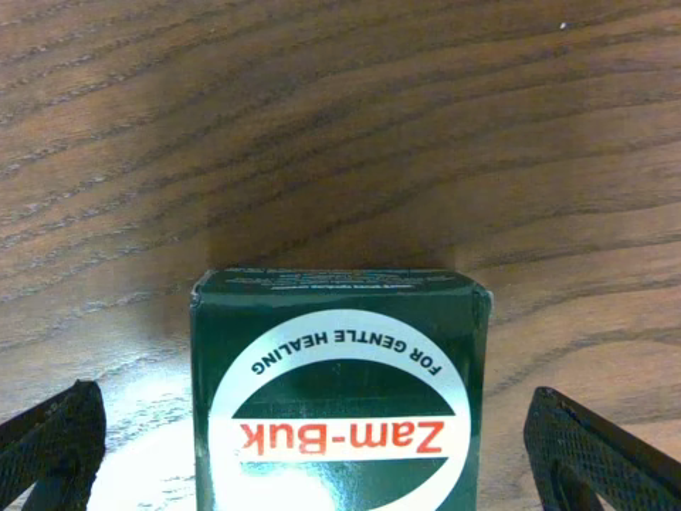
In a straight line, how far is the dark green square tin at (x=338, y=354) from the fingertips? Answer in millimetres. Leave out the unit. 16
